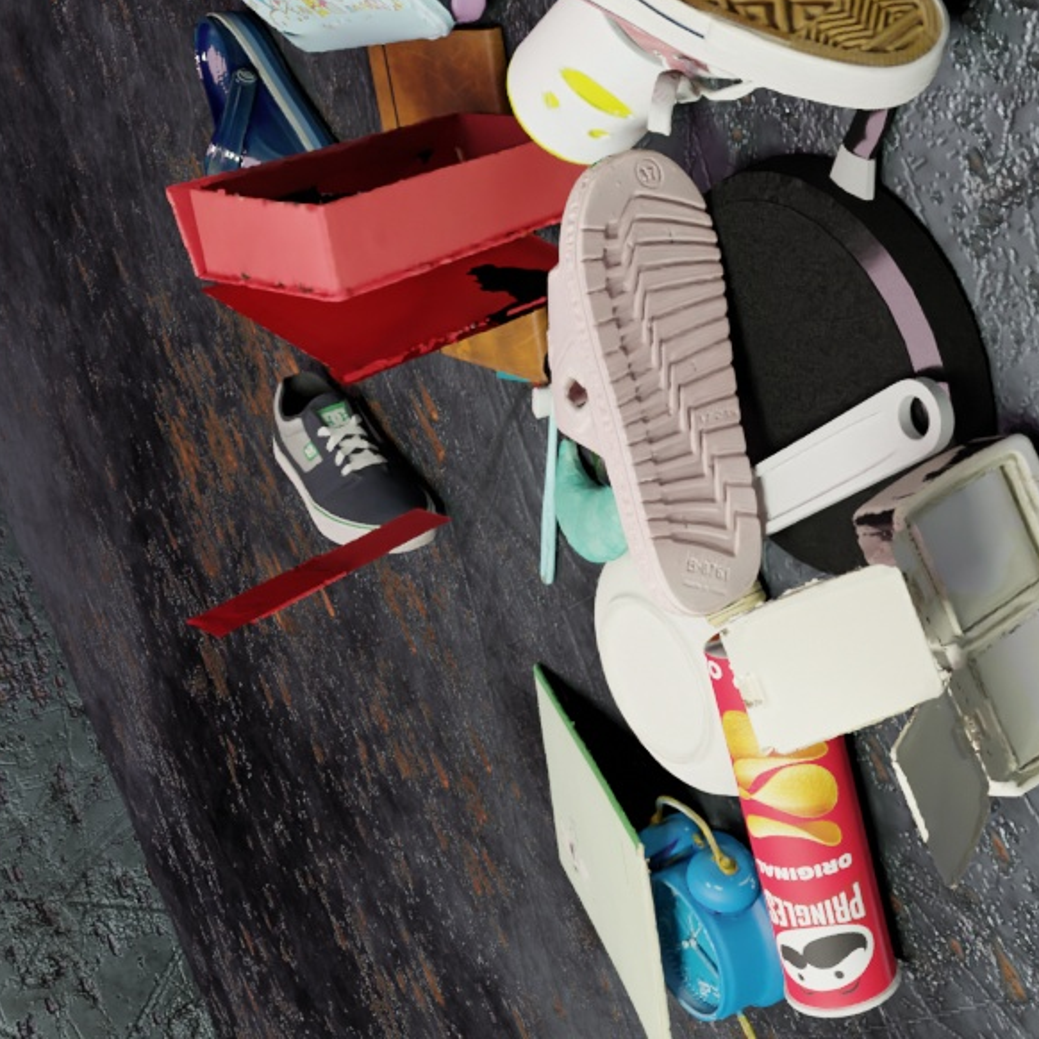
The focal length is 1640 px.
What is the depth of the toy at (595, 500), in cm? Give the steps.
Edges: (566, 438), (599, 563)
Real size parallel to the image plane ≈ 8.4 cm
Size in pixels = √((599 - 566)² + (563 - 438)²) = 129 px
Depth = focal length × real size / size in pixels = 1640 × 8.4 / 129 = 106.8 cm
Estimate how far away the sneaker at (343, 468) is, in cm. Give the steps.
Edges: (290, 376), (381, 526)
Real size parallel to the image plane ≈ 14.3 cm
Size in pixels = √((381 - 290)² + (526 - 376)²) = 175 px
Depth = focal length × real size / size in pixels = 1640 × 14.3 / 175 = 134.0 cm
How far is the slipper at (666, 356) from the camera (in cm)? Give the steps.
Edges: (611, 156), (681, 615)
Real size parallel to the image plane ≈ 23.9 cm
Size in pixels = √((681 - 611)² + (615 - 156)²) = 464 px
Depth = focal length × real size / size in pixels = 1640 × 23.9 / 464 = 84.5 cm
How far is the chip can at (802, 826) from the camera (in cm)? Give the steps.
Edges: (714, 638), (807, 1015)
Real size parallel to the image plane ≈ 22.4 cm
Size in pixels = √((807 - 714)² + (1015 - 638)²) = 388 px
Depth = focal length × real size / size in pixels = 1640 × 22.4 / 388 = 94.7 cm
